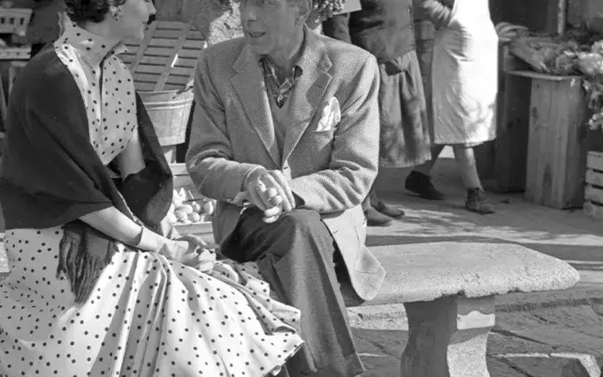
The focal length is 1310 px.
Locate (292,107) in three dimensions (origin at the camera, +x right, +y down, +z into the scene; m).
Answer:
(-0.03, -0.27, 4.41)

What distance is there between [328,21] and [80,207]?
3956 millimetres

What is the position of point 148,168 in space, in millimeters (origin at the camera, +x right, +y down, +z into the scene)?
(-477, -62, 4088)

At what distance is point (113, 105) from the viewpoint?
396 cm

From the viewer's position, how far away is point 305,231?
161 inches

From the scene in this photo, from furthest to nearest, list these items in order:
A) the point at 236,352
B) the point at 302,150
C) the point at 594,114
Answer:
the point at 594,114 > the point at 302,150 > the point at 236,352

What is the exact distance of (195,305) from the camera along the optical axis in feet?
12.4

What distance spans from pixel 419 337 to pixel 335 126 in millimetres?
923

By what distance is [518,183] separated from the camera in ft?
29.2

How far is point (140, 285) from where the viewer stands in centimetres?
381

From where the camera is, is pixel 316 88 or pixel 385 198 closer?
pixel 316 88

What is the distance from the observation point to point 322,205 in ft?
14.0

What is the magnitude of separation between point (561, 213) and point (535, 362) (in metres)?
3.10

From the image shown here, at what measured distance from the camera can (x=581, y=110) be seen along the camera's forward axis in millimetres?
8228

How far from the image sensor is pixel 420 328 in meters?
4.84

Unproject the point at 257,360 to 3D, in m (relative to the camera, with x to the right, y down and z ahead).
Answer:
(-0.13, 0.50, 3.77)

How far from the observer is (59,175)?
3749 mm

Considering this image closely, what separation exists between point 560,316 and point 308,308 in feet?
7.69

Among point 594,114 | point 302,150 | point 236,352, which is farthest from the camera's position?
point 594,114

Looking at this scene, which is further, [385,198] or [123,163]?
[385,198]

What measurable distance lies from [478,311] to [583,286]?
1884 millimetres

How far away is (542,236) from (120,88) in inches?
163
